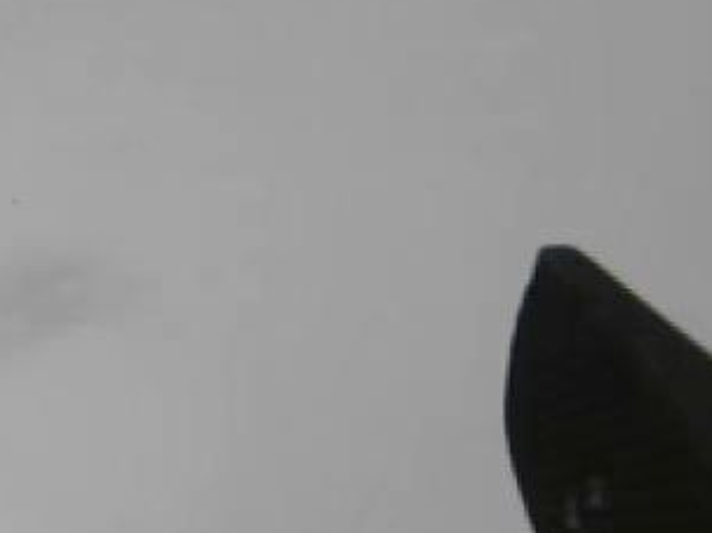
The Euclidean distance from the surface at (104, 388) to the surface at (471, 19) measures 0.20 m.
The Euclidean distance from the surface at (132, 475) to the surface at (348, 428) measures 0.07 m.
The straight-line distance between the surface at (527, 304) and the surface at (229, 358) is 0.25 m.
